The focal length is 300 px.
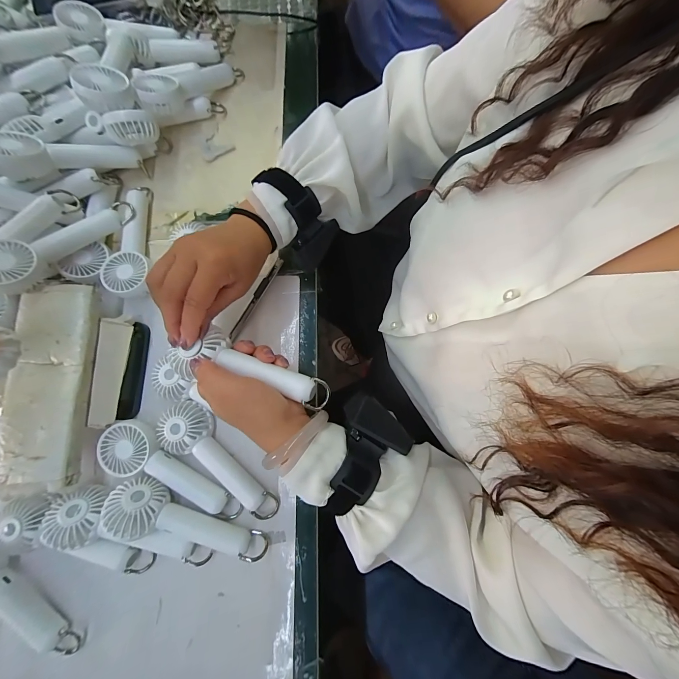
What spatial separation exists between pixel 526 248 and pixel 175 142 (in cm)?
48.5

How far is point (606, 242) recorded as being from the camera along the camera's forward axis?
0.143 meters

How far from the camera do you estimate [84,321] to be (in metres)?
0.329

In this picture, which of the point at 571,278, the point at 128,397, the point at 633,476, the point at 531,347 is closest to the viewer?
the point at 633,476

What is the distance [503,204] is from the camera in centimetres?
20.4

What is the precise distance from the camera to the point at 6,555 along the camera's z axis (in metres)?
0.307

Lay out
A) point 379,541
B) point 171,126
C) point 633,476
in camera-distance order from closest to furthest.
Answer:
point 633,476 < point 379,541 < point 171,126

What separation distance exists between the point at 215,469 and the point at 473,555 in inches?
10.23

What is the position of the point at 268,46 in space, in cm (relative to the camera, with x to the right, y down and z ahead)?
(-11.0, -45.5, 46.0)

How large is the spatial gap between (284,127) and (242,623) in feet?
2.036

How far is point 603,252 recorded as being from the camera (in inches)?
5.70

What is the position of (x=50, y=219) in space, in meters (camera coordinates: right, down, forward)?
(-0.336, -0.140, 0.344)

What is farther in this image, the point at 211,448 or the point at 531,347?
the point at 211,448

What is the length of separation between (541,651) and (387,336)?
0.270 meters

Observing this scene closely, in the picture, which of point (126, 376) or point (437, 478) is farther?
point (126, 376)

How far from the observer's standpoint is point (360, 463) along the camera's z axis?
0.819ft

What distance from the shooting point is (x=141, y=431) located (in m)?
0.319

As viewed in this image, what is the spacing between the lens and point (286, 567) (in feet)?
1.039

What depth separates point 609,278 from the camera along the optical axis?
0.143 m

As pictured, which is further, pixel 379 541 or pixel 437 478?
pixel 437 478

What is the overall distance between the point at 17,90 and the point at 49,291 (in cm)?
26.1

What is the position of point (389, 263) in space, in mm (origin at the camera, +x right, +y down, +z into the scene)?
(118, -179, 696)

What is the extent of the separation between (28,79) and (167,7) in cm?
23.0
